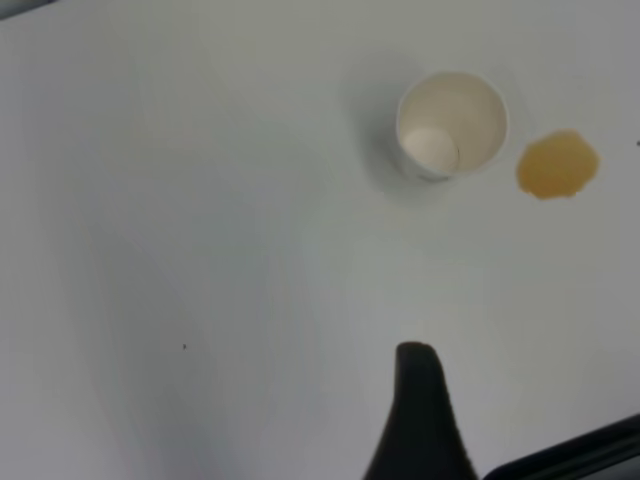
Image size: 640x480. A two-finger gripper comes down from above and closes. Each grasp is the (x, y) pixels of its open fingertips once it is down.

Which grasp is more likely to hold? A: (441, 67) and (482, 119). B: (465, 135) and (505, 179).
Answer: B

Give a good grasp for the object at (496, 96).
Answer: [[370, 144], [419, 129]]

